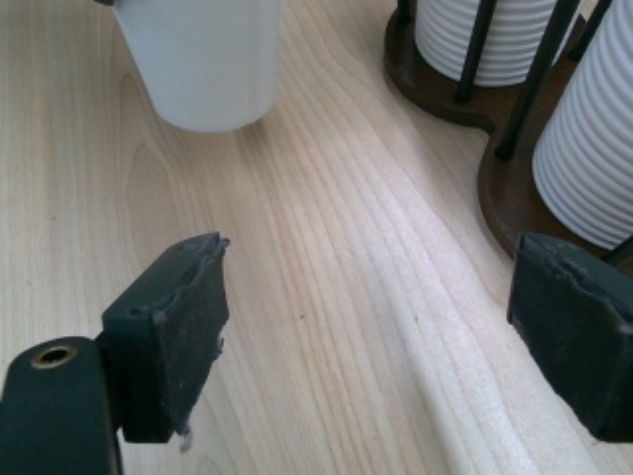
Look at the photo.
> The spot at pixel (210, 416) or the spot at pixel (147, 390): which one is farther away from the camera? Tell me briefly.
Probably the spot at pixel (210, 416).
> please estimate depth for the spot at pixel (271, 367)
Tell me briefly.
Looks like 17.2 cm.
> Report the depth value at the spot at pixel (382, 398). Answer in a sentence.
It's 16.1 cm away.
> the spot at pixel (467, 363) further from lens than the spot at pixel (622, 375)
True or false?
true
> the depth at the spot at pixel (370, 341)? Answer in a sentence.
The depth is 17.1 cm.
